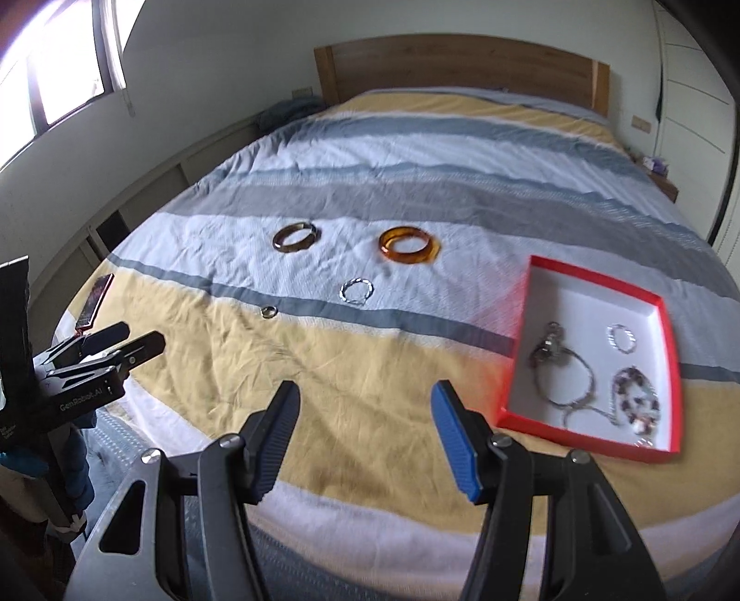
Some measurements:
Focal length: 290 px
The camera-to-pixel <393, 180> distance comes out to 53.5 cm.
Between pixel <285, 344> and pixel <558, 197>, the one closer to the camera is pixel <285, 344>.
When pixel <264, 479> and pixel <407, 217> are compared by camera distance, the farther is pixel <407, 217>.
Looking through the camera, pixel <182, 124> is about 106.0 cm away.
